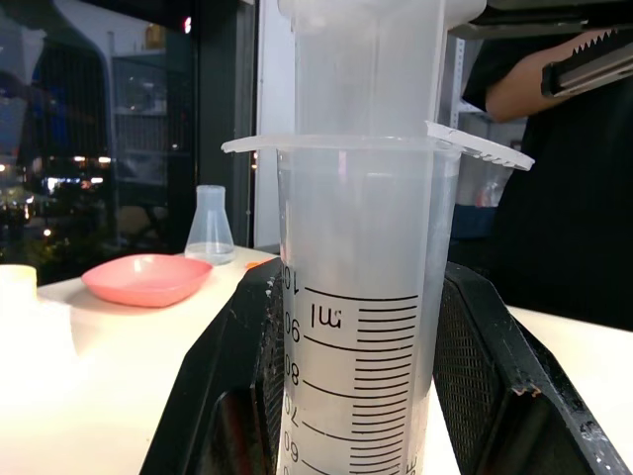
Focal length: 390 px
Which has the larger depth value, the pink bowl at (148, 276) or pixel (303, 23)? The pink bowl at (148, 276)
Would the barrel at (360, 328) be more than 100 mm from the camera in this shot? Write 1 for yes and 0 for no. 0
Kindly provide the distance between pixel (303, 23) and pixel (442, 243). Roughly 51 mm
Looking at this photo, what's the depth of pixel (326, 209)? Roughly 74 mm
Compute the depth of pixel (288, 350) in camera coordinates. Roughly 86 mm
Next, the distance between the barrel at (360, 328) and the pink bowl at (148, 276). Roughly 600 mm
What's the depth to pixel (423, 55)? Roughly 72 mm
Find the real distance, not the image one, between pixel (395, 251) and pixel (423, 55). Roughly 37 mm
